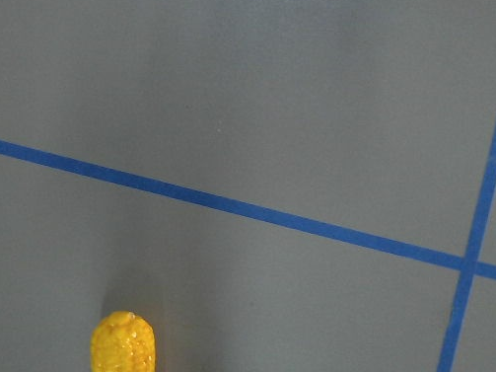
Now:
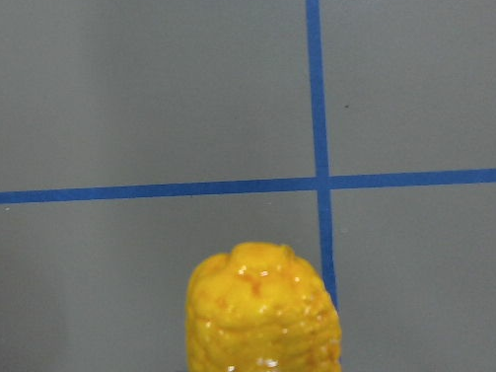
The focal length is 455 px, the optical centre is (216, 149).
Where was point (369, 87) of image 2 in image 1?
[12, 53]
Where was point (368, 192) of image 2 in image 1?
out of view
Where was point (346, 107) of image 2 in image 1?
out of view
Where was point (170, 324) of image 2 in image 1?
out of view
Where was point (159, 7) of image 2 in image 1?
out of view
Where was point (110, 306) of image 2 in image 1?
out of view
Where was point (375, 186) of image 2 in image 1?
out of view
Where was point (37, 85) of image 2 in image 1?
out of view
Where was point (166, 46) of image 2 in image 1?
out of view
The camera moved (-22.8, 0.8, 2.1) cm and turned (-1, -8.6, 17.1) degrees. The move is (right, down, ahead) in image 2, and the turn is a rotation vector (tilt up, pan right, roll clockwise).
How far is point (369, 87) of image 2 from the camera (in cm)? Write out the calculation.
Same point in image 1: (12, 53)
Lens distortion: small
Corrected for the turn = (12, 53) rotated by (1, 8.6, -17.1) degrees = (69, 102)
Disparity in x = 69 - 369 = -300 px
Pixels from centre = 69 - 216 = -147 px
Depth = (focal length * move right - pixels from centre * move ahead) / disparity = (455 * (-22.8) - (-147) * 2.1) / (-300) = (-10374 - (-308.7)) / (-300) = -10065.3 / (-300) = 33.6 cm
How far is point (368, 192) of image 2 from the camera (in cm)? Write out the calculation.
Same point in image 1: out of view, so can't triangulate
Depth by eye ≈ 33.7 cm
